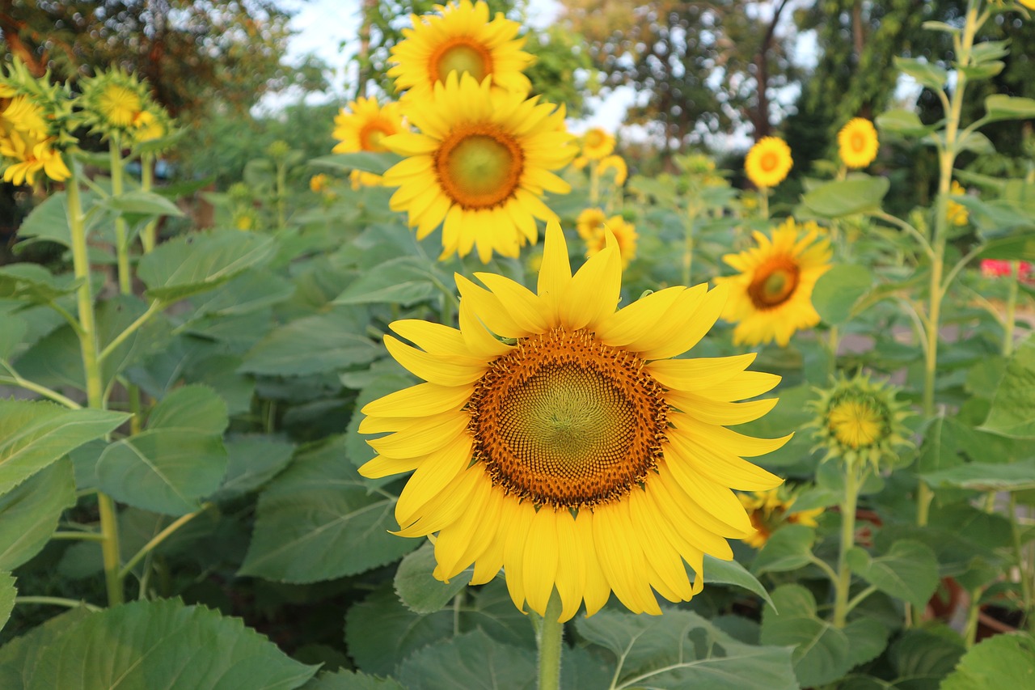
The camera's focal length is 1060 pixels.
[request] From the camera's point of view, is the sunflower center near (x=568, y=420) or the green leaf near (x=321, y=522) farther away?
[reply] The green leaf is deeper.
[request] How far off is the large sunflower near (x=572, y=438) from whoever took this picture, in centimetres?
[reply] Close to 62.2 cm.
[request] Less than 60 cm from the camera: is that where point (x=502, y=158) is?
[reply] no
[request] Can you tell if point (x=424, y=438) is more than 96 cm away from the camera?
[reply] no
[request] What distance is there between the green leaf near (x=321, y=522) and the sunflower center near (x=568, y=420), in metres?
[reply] Roughly 0.360 m.
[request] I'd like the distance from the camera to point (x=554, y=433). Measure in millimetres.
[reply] Roughly 623 mm.
